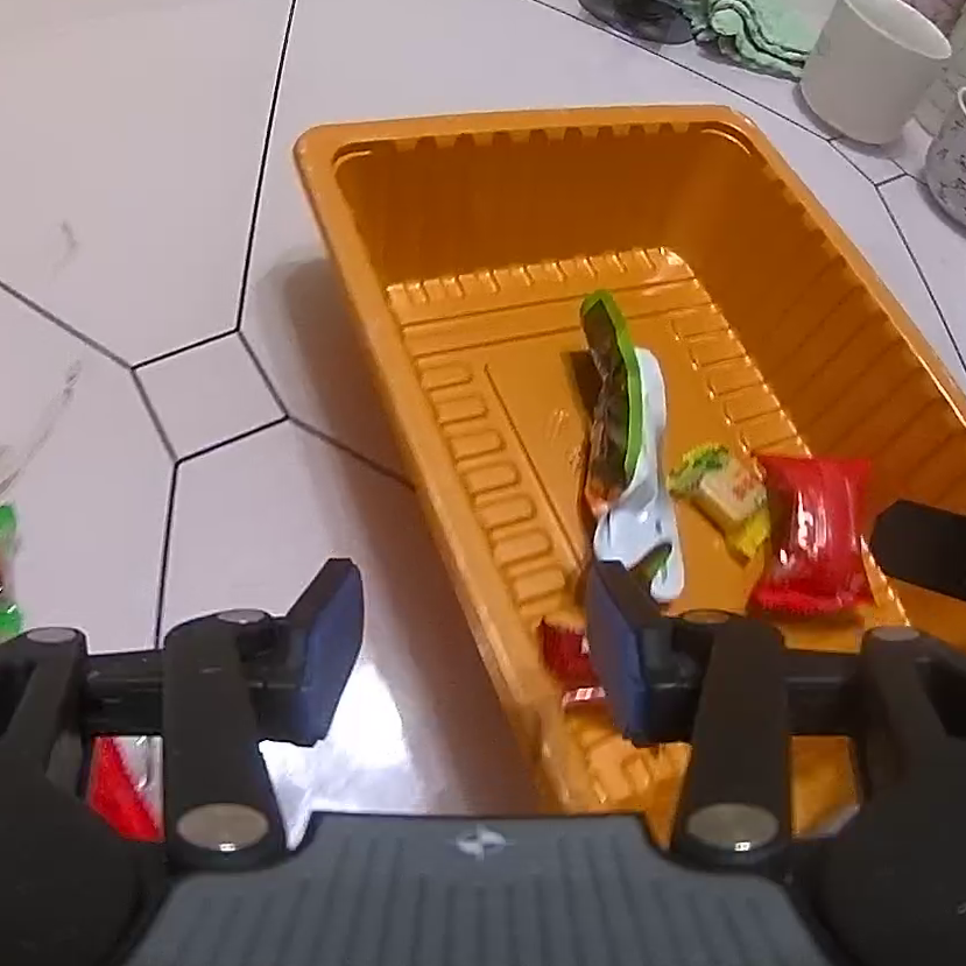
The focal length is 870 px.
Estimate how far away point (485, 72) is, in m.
0.48
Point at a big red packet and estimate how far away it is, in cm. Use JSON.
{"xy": [815, 551], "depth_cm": 28.9}
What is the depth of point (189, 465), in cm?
29.0
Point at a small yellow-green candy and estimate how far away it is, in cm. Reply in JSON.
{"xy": [721, 499], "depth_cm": 31.1}
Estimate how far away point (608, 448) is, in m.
0.30
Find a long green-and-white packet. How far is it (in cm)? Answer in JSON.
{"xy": [622, 435], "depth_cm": 29.9}
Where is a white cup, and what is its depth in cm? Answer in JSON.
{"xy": [867, 62], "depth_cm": 48.2}
